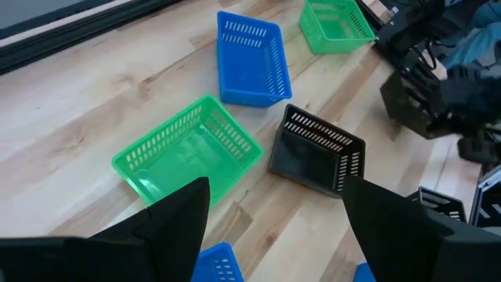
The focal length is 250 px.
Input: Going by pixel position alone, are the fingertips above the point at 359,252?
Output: Yes.
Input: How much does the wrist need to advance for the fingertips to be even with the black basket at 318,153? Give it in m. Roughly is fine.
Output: Still 0.33 meters.
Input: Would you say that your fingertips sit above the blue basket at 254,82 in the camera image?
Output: No.
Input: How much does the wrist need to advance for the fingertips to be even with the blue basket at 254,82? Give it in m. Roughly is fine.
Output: Still 0.38 meters.
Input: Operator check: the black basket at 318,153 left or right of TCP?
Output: Right, I think.
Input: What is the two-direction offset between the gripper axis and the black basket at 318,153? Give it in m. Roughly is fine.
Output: Go 0.11 meters right and 0.12 meters down.
